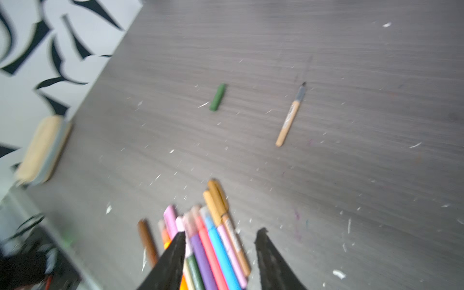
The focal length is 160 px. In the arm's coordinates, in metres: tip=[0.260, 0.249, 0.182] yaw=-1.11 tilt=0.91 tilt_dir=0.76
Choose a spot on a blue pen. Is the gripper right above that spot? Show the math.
Blue pen: pixel (224, 263)
Spot straight below the gripper: (261, 225)
Offset right in the image: about -0.053 m
Offset up in the image: about -0.046 m
Image right, in the arm's axes = (cos(yaw), sin(yaw)) = (cos(-1.11), sin(-1.11)) = (0.445, -0.896)
Image up, in the arm's axes = (-sin(yaw), cos(yaw)) = (0.896, 0.445)
Move = offset right * image right + offset up * image up = -0.053 * (0.445, -0.896) + (-0.046) * (0.896, 0.445) = (-0.065, 0.027) m
New position = tip + move = (0.260, 0.249) + (-0.065, 0.027) = (0.195, 0.276) m
Distance to move = sqrt((-0.065)^2 + 0.027^2) = 0.070 m
Lined up (within 0.02 m)? 0.070 >= 0.02, so no
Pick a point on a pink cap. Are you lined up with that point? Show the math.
Pink cap: pixel (179, 224)
Spot straight below the gripper: (261, 225)
Offset right in the image: about -0.133 m
Offset up in the image: about 0.001 m
Image right, in the arm's axes = (cos(yaw), sin(yaw)) = (cos(-1.11), sin(-1.11)) = (0.445, -0.896)
Image up, in the arm's axes = (-sin(yaw), cos(yaw)) = (0.896, 0.445)
Move = offset right * image right + offset up * image up = -0.133 * (0.445, -0.896) + 0.001 * (0.896, 0.445) = (-0.058, 0.120) m
New position = tip + move = (0.260, 0.249) + (-0.058, 0.120) = (0.202, 0.369) m
Distance to move = sqrt((-0.058)^2 + 0.120^2) = 0.133 m
Lined up (within 0.02 m)? 0.133 >= 0.02, so no
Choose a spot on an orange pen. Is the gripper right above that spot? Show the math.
Orange pen: pixel (165, 238)
Spot straight below the gripper: (261, 225)
Offset right in the image: about -0.159 m
Offset up in the image: about -0.018 m
Image right, in the arm's axes = (cos(yaw), sin(yaw)) = (cos(-1.11), sin(-1.11)) = (0.445, -0.896)
Image up, in the arm's axes = (-sin(yaw), cos(yaw)) = (0.896, 0.445)
Move = offset right * image right + offset up * image up = -0.159 * (0.445, -0.896) + (-0.018) * (0.896, 0.445) = (-0.087, 0.134) m
New position = tip + move = (0.260, 0.249) + (-0.087, 0.134) = (0.173, 0.383) m
Distance to move = sqrt((-0.087)^2 + 0.134^2) = 0.160 m
Lined up (within 0.02 m)? 0.160 >= 0.02, so no
